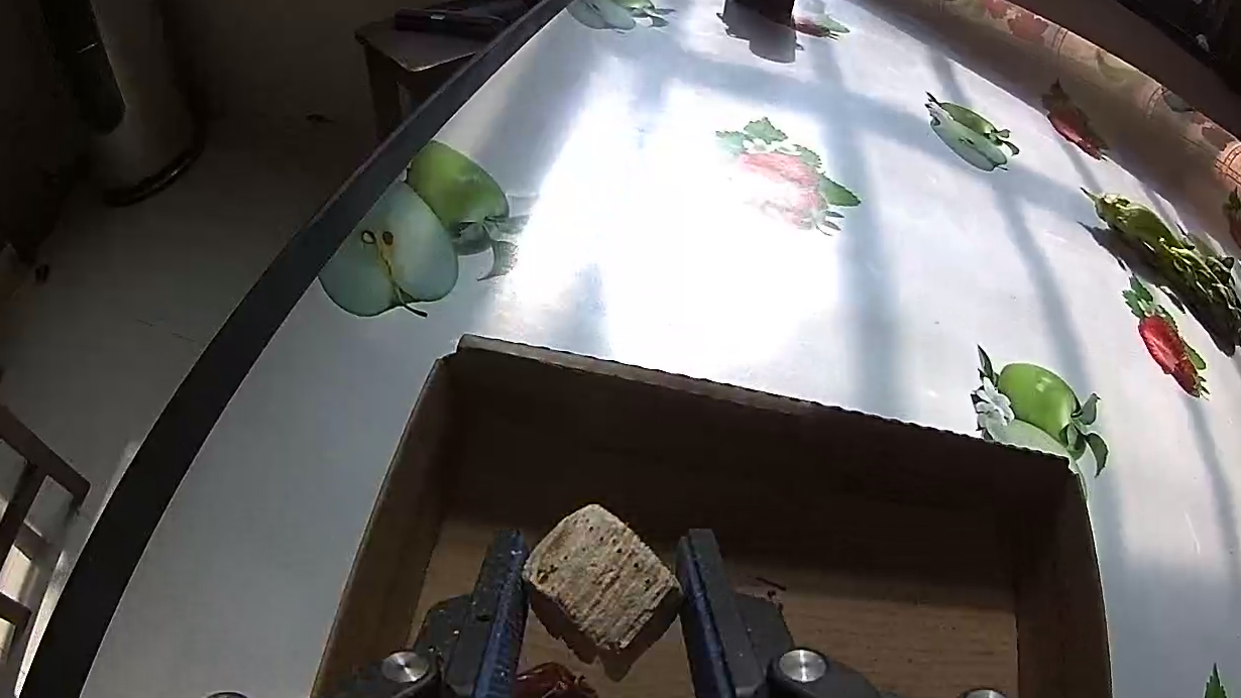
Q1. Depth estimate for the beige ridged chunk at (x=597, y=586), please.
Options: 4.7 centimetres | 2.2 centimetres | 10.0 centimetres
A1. 10.0 centimetres

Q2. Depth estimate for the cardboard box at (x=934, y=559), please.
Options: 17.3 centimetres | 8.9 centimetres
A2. 17.3 centimetres

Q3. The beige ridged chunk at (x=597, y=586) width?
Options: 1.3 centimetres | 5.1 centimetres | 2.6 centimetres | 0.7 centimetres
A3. 2.6 centimetres

